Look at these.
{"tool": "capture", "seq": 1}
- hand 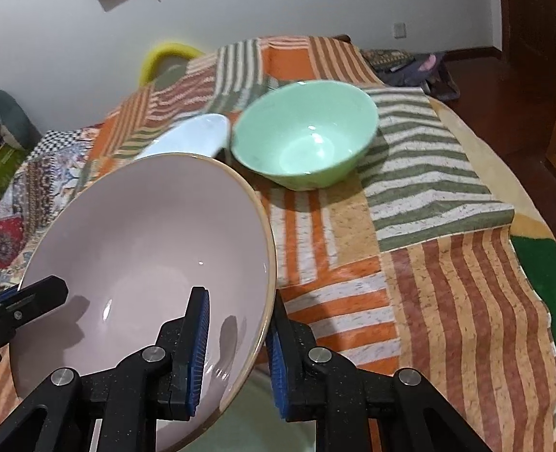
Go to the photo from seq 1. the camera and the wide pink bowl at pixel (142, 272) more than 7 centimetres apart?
Yes.
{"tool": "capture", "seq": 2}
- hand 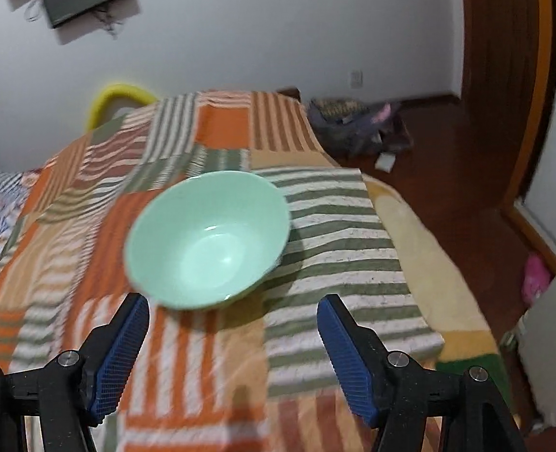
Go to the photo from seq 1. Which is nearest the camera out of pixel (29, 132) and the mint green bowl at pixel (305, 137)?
The mint green bowl at pixel (305, 137).
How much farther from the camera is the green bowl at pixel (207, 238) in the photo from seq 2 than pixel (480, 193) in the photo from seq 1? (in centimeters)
7.2 centimetres.
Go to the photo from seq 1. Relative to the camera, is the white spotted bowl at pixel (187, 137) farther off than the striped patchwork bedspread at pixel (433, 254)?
Yes.
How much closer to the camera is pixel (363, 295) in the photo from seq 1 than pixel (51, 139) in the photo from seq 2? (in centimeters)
99.2 centimetres.
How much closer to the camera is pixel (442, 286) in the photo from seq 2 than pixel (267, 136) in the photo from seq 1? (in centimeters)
6.4 centimetres.
